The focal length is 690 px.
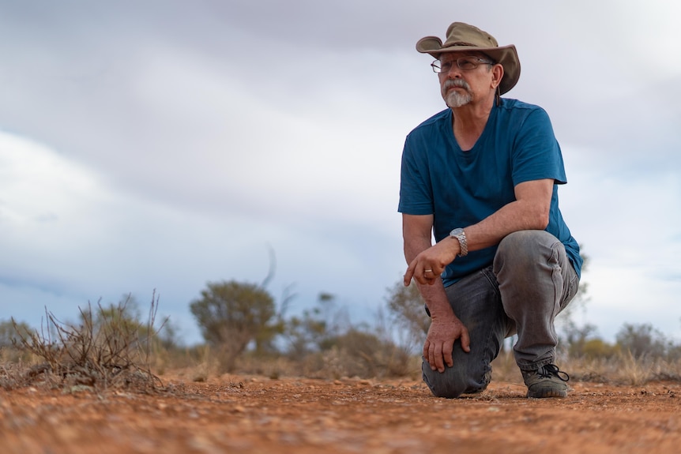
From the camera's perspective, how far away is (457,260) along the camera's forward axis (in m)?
4.55

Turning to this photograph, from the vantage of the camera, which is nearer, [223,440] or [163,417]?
[223,440]

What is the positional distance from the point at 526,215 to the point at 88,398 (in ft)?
8.24

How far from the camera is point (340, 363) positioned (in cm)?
896

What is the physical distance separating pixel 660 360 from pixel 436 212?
19.3 feet

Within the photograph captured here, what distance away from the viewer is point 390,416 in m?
2.46

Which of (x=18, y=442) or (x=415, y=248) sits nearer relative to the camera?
(x=18, y=442)

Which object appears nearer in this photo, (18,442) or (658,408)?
(18,442)

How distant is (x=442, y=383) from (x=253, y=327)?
11993mm

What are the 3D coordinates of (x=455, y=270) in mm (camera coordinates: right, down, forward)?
(760, 287, 4551)

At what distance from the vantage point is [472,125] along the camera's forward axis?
4.45 metres

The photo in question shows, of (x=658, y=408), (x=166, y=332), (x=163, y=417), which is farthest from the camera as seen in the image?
(x=166, y=332)

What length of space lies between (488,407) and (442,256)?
40.6 inches

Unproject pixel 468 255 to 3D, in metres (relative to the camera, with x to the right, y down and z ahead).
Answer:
(0.83, 0.18, 4.47)

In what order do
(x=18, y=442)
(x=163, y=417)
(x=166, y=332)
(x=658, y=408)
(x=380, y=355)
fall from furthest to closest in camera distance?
(x=166, y=332), (x=380, y=355), (x=658, y=408), (x=163, y=417), (x=18, y=442)

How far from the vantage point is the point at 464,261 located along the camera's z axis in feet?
14.8

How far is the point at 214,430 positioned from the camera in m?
2.00

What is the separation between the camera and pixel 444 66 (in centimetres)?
437

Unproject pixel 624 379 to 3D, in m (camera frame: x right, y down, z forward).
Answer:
(2.82, 1.51, 6.83)

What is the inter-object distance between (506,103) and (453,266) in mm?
1120

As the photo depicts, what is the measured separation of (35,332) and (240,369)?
6487mm

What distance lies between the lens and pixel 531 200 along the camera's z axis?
3.96 metres

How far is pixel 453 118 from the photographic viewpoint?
462 centimetres
